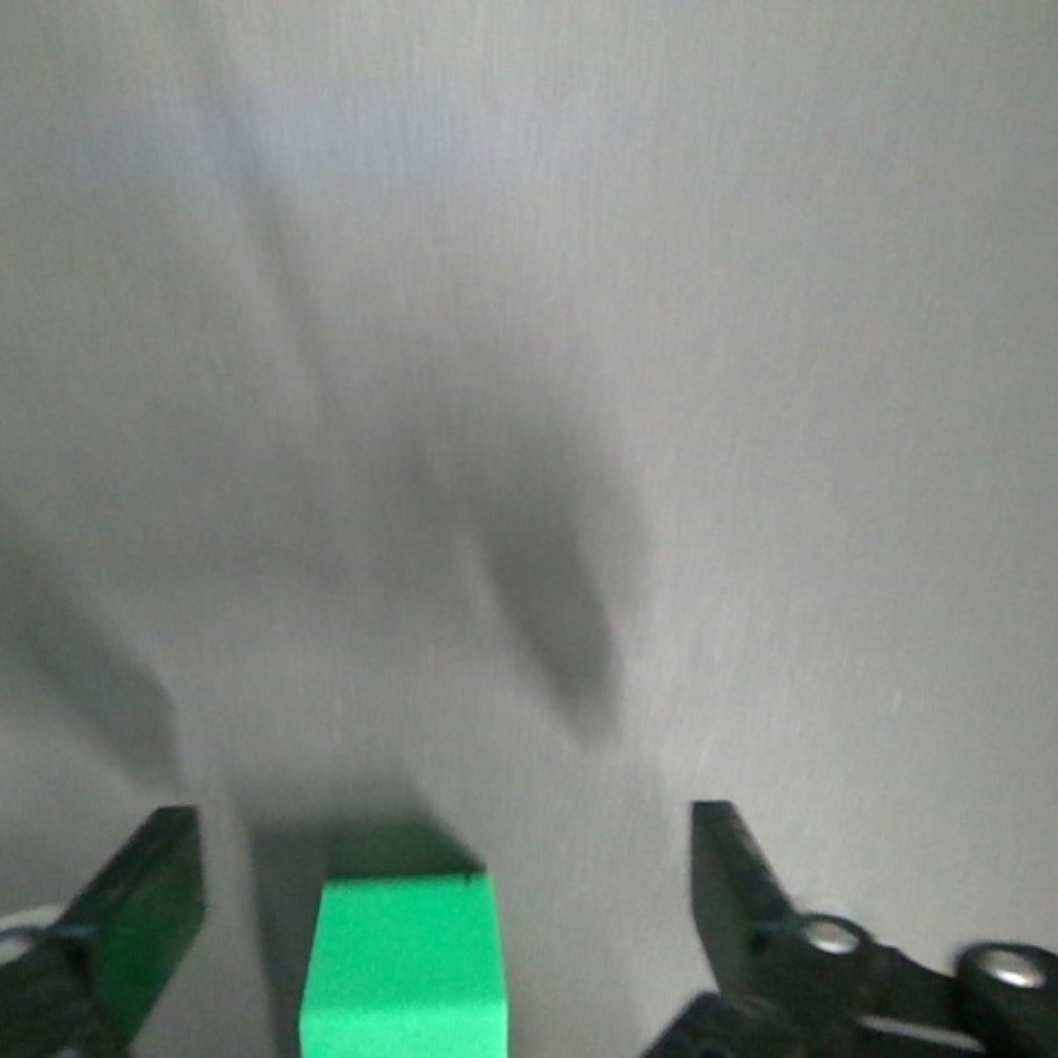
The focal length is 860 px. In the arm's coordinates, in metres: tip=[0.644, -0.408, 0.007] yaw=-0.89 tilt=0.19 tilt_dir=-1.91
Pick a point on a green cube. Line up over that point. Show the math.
Green cube: at (402, 970)
Spot straight below the gripper: (447, 835)
Error right in the picture ≈ -0.010 m
Error up in the picture ≈ -0.010 m
Picture right, in the arm's axes = (cos(yaw), sin(yaw)) = (cos(-0.89), sin(-0.89)) = (0.629, -0.777)
Picture up, in the arm's axes = (-sin(yaw), cos(yaw)) = (0.777, 0.629)
Move = error right · picture right + error up · picture up = -0.010 · (0.629, -0.777) + (-0.010) · (0.777, 0.629) = (-0.014, 0.001) m
New position = tip + move = (0.644, -0.408) + (-0.014, 0.001) = (0.630, -0.407) m
Distance to move = √((-0.014)² + 0.001²) = 0.014 m
Lined up to begin with (within 0.02 m)? 0.014 < 0.02, so yes
